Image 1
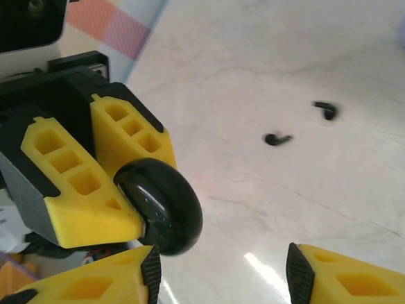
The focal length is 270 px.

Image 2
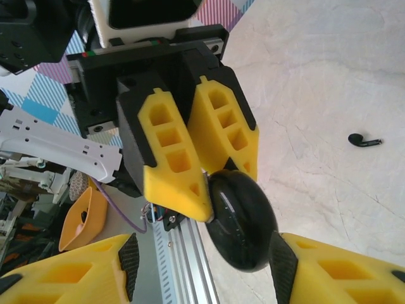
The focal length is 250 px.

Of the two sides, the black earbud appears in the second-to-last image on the right.
